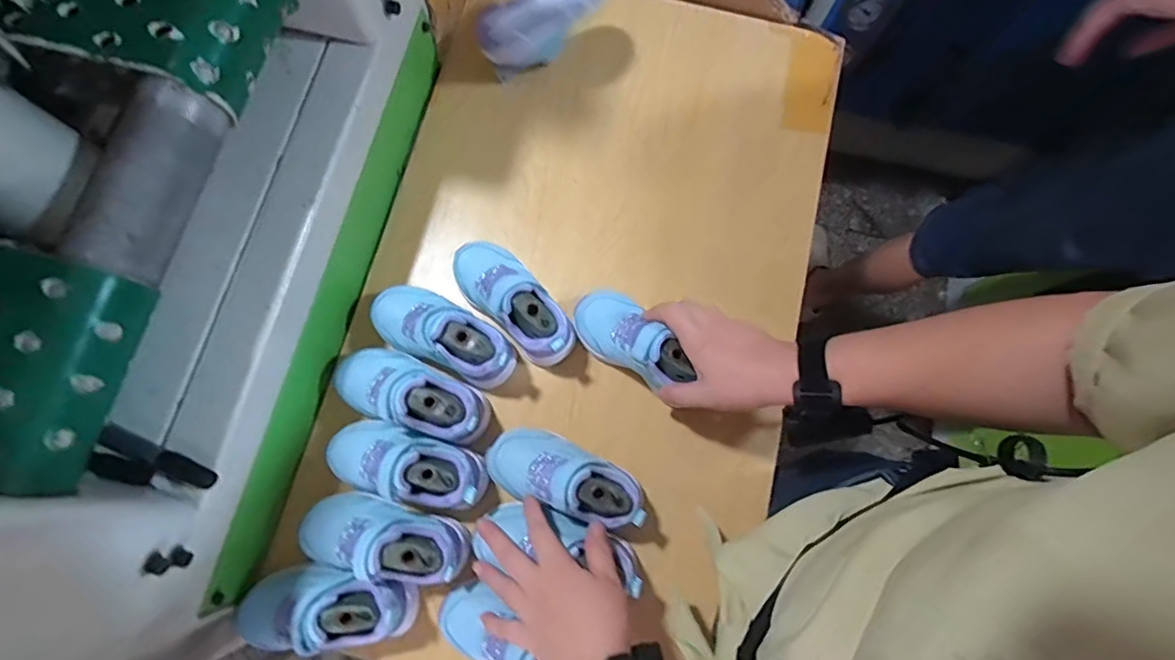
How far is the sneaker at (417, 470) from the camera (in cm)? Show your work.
Edges: (330, 440), (486, 492)
True size across the view ≈ 15.4 cm
Apparent size = sqrt((486 - 330)^2 + (492 - 440)^2) = 164 px
Focal length ≈ 550 px
Depth = focal length * true size / apparent size = 550 * 15.4 / 164 = 51.6 cm
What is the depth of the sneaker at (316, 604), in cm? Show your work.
Edges: (243, 599), (410, 626)
True size across the view ≈ 14.9 cm
Apparent size = sqrt((410 - 243)^2 + (626 - 599)^2) = 169 px
Depth = focal length * true size / apparent size = 550 * 14.9 / 169 = 48.5 cm
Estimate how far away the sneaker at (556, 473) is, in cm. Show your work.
Edges: (484, 458), (646, 511)
True size across the view ≈ 16.6 cm
Apparent size = sqrt((646 - 484)^2 + (511 - 458)^2) = 170 px
Depth = focal length * true size / apparent size = 550 * 16.6 / 170 = 53.7 cm
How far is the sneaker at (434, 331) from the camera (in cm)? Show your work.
Edges: (373, 300), (515, 368)
True size across the view ≈ 15.9 cm
Apparent size = sqrt((515 - 373)^2 + (368 - 300)^2) = 157 px
Depth = focal length * true size / apparent size = 550 * 15.9 / 157 = 55.7 cm
